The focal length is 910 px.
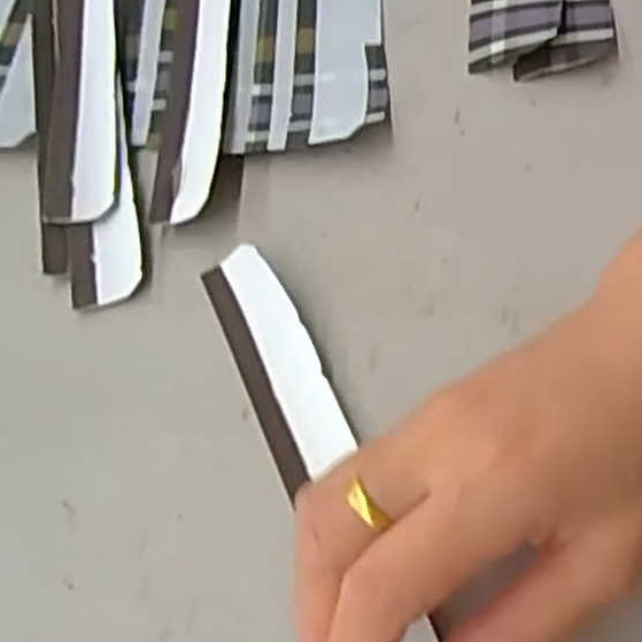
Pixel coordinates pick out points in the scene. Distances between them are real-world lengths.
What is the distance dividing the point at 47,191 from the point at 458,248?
0.511 ft

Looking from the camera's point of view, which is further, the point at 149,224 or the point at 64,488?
the point at 149,224

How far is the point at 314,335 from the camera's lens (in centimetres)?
30.5

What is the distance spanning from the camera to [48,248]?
341mm

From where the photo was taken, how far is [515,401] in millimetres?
213

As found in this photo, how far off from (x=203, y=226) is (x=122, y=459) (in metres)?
0.088

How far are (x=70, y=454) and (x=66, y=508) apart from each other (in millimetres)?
18

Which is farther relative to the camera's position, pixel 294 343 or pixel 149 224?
pixel 149 224

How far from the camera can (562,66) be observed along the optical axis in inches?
13.45

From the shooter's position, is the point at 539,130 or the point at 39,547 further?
the point at 539,130

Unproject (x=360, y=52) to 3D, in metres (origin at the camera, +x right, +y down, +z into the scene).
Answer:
(0.016, -0.107, 0.367)

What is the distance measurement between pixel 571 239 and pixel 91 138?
0.611 ft

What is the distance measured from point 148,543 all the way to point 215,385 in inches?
2.15

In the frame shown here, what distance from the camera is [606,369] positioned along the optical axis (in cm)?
21.2

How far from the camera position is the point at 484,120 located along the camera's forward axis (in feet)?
1.127

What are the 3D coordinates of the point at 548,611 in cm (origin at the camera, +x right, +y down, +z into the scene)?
(5.4, 7.0, 21.2)

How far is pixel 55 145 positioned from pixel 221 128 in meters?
0.066

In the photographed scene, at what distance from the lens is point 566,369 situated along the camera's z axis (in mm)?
216

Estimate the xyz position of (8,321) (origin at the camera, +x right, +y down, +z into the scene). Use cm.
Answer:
(-10.7, 0.0, 33.2)

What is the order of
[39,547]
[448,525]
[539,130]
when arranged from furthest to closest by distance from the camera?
[539,130] > [39,547] > [448,525]

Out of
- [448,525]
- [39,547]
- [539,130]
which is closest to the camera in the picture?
[448,525]

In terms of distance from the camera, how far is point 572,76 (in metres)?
0.340

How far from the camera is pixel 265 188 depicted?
343mm
